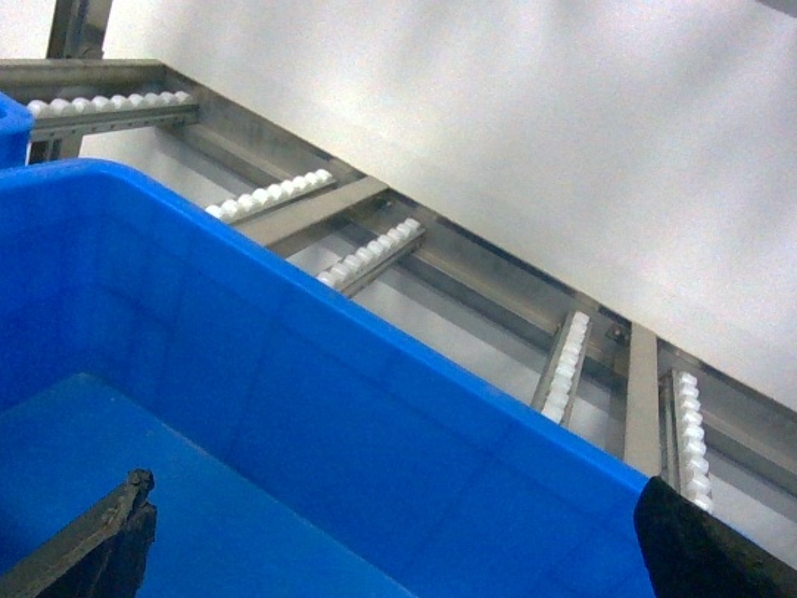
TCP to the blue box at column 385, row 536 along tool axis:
0.18 meters.
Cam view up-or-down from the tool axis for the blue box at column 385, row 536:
Down.
